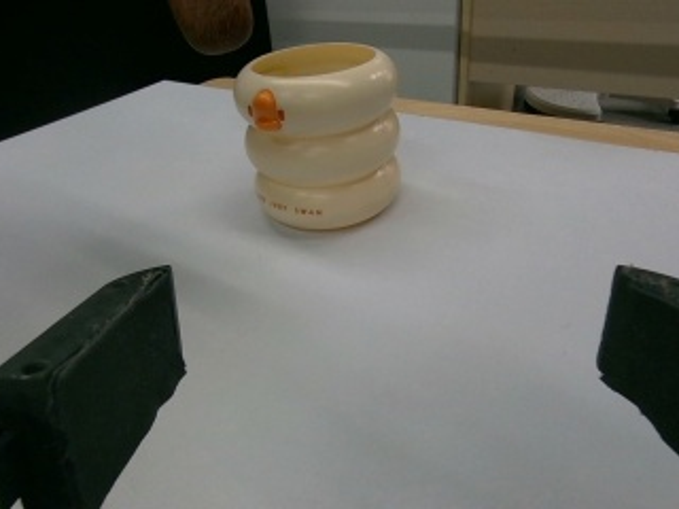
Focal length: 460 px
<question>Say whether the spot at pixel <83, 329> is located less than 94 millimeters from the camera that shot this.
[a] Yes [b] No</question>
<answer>[a] Yes</answer>
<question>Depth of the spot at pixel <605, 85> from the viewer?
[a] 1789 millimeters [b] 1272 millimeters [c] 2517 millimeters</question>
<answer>[b] 1272 millimeters</answer>
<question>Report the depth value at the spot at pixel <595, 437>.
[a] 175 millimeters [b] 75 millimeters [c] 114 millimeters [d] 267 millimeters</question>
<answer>[a] 175 millimeters</answer>
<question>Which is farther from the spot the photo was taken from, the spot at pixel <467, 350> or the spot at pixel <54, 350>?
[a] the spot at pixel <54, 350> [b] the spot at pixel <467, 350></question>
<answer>[b] the spot at pixel <467, 350></answer>
